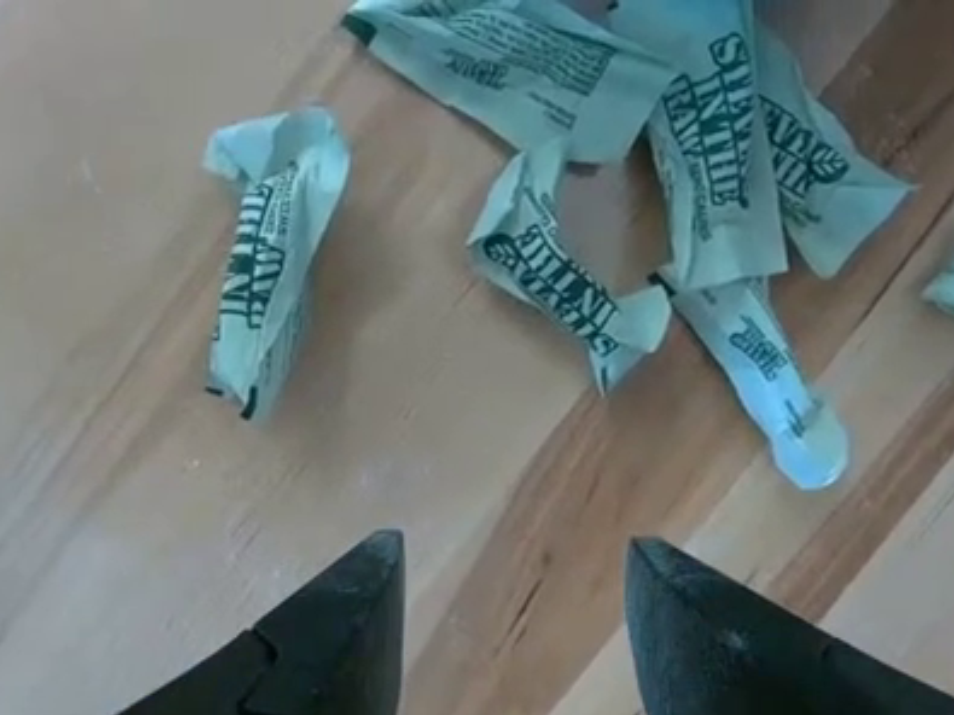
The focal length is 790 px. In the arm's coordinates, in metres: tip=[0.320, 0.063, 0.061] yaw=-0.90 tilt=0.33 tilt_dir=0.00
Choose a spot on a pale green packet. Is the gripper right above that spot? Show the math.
Pale green packet: pixel (281, 158)
Where the gripper would land: (441, 502)
Gap right in the image ≈ -0.033 m
Gap up in the image ≈ 0.068 m
Image right, in the arm's axes = (cos(yaw), sin(yaw)) = (cos(-0.90), sin(-0.90)) = (0.622, -0.783)
Image up, in the arm's axes = (-sin(yaw), cos(yaw)) = (0.783, 0.622)
Move = gap right × image right + gap up × image up = -0.033 × (0.622, -0.783) + 0.068 × (0.783, 0.622) = (0.033, 0.068) m
New position = tip + move = (0.320, 0.063) + (0.033, 0.068) = (0.353, 0.131) m
Length of the move = √(0.033² + 0.068²) = 0.076 m
Lined up (within 0.02 m)? 0.076 ≥ 0.02, so no
